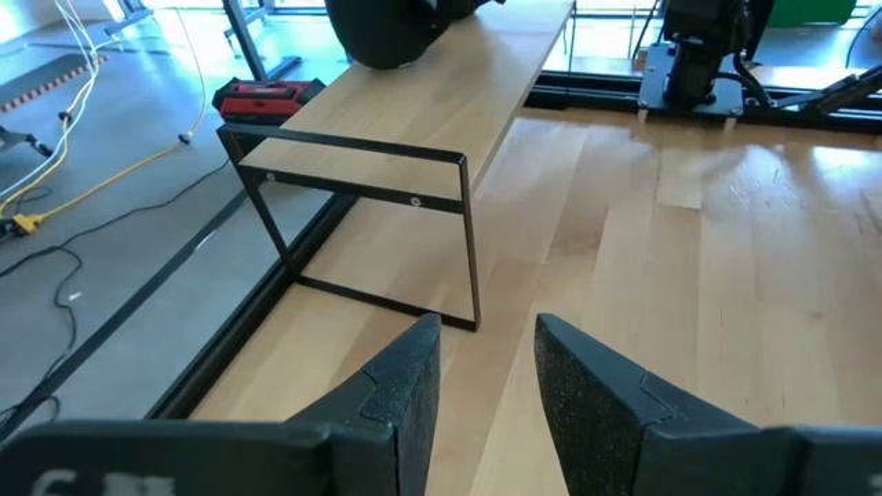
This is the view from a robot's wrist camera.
The distance separating the wooden board at pixel (438,104) from the fingertips is 32.4 cm.
